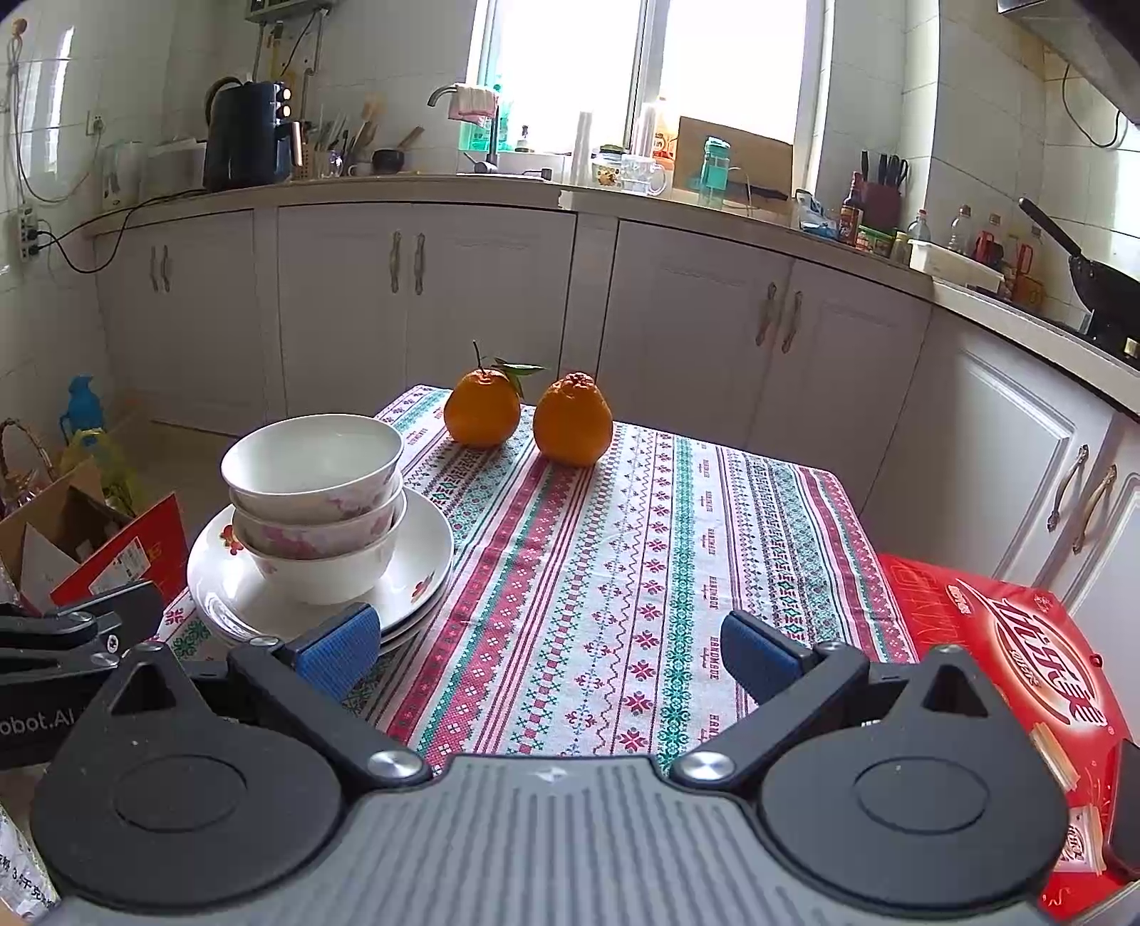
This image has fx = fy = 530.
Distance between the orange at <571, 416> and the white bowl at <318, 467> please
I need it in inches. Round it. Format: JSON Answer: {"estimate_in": 10}
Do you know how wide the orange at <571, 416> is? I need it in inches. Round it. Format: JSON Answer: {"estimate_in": 3}
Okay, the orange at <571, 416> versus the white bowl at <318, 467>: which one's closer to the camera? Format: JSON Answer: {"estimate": "white bowl"}
